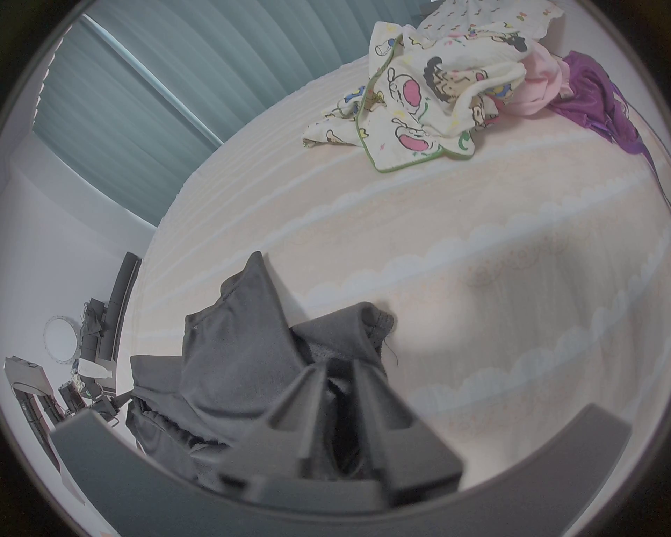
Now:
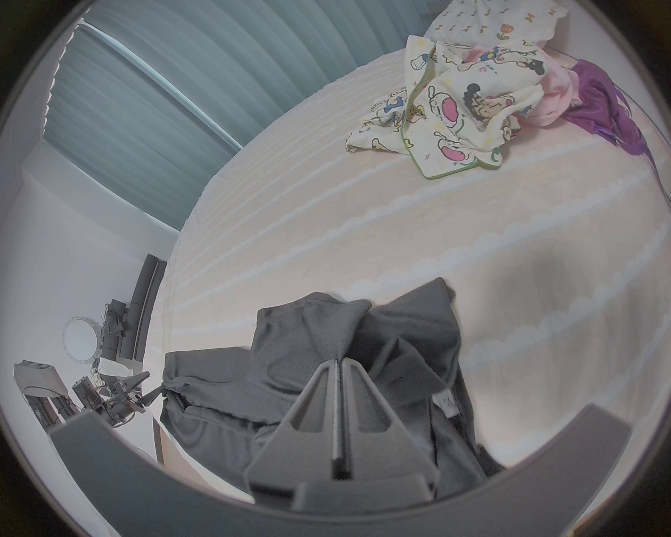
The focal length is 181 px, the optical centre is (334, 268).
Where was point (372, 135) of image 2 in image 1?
[326, 127]
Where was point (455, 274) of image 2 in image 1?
[398, 292]
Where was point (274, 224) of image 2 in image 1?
[226, 226]
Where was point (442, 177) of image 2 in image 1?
[397, 169]
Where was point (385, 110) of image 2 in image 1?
[345, 100]
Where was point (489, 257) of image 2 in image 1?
[446, 270]
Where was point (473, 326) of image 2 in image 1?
[416, 363]
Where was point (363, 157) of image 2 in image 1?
[319, 152]
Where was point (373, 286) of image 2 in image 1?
[301, 302]
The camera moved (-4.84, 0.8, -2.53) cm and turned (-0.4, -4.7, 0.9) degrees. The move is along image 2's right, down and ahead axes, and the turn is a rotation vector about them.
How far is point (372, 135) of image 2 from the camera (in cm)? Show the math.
In image 1: (326, 127)
Lens distortion: too large to triangulate
Estimated depth ≈ 21.3 cm
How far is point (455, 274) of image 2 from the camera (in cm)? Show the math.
In image 1: (398, 292)
Lens distortion: too large to triangulate
Estimated depth ≈ 12.8 cm
